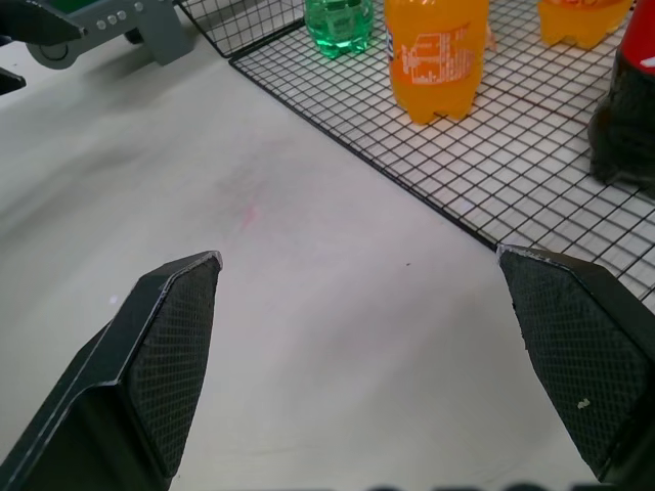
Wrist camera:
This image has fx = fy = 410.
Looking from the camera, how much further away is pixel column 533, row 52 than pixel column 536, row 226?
approx. 10.6 centimetres
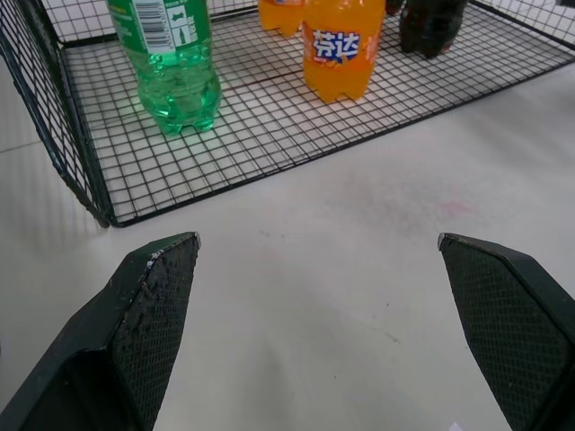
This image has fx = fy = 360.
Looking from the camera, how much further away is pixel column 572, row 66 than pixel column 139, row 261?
approx. 29.7 centimetres
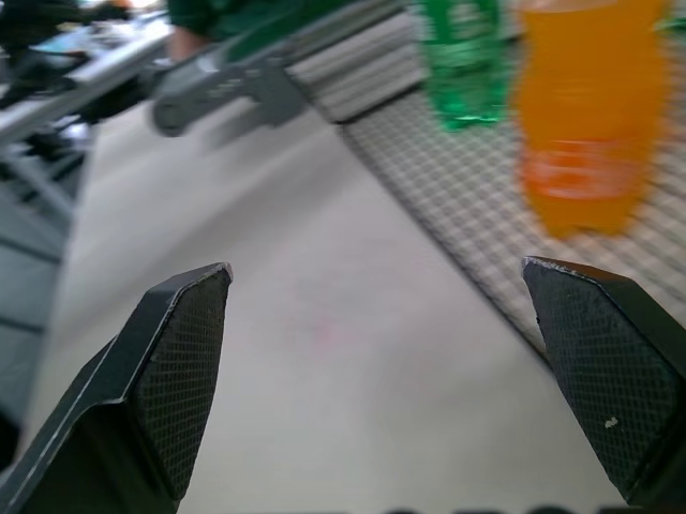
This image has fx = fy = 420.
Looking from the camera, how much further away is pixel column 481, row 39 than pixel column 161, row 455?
approx. 21.3 centimetres
